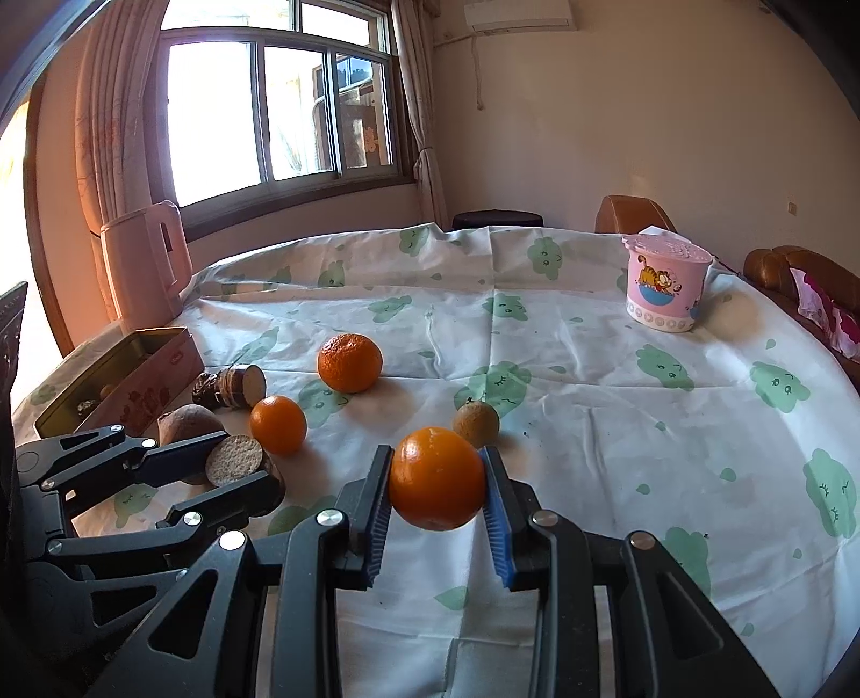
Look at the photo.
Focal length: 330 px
The camera defines the axes x right, y down, z forward. What's the position of the pink cup relative to it in millimetres?
220, -94, 243
